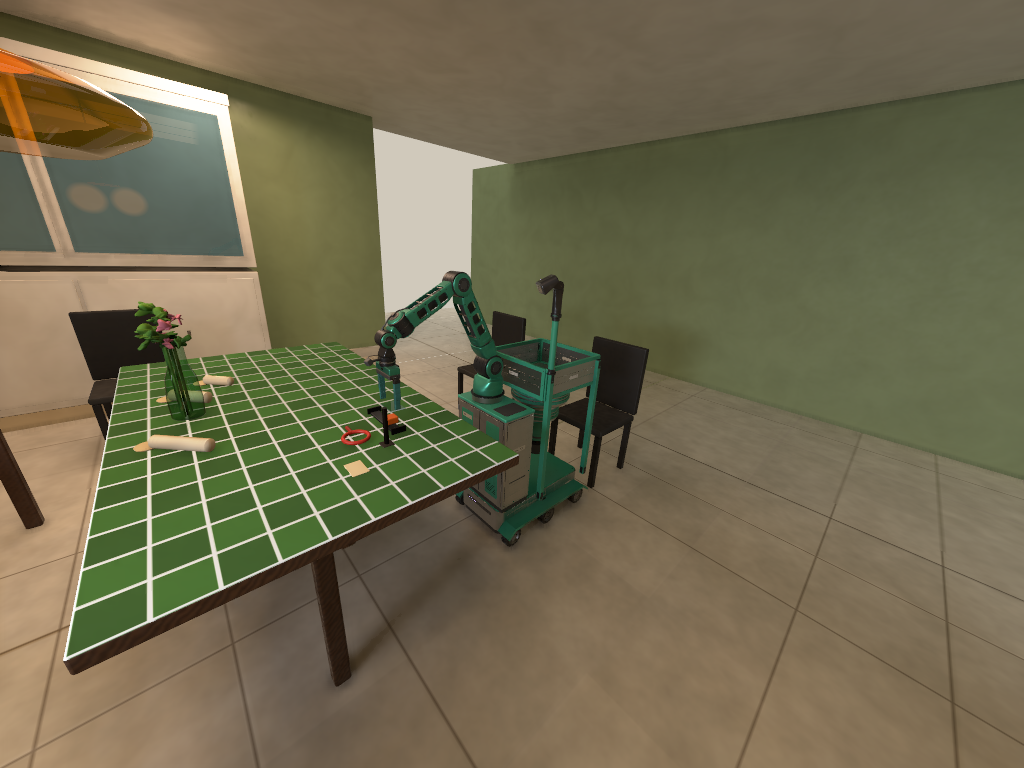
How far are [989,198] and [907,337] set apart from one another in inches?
44.67

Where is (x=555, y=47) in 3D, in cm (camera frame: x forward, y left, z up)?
(259.8, -31.1, 240.9)

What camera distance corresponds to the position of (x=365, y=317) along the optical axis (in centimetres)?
497.1

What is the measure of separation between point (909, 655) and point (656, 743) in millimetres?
1270

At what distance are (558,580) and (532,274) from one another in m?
5.514

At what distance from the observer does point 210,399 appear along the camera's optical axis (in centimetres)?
172.7

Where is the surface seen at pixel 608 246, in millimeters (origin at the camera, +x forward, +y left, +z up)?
(5290, -1407, 2004)

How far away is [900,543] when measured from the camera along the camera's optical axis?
86.88 inches

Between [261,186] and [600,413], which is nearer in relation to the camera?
[600,413]

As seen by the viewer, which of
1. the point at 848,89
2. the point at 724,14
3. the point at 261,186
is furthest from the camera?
the point at 261,186

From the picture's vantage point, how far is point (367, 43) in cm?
270.0

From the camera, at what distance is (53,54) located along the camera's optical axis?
2.430m

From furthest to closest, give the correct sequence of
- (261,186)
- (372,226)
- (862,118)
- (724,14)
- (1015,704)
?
(372,226) → (261,186) → (862,118) → (724,14) → (1015,704)

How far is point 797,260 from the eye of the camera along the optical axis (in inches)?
148.03

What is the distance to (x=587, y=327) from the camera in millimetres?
5842

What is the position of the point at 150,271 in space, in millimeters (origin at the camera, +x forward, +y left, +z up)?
(3051, 3039, 946)

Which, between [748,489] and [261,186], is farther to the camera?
[261,186]

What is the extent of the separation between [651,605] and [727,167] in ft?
14.819

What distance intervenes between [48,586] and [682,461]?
3722 millimetres

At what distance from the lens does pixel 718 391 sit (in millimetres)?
4569

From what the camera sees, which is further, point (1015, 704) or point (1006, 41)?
point (1006, 41)

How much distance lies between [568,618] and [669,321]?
4171 millimetres

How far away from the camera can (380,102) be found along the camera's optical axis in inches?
151.56
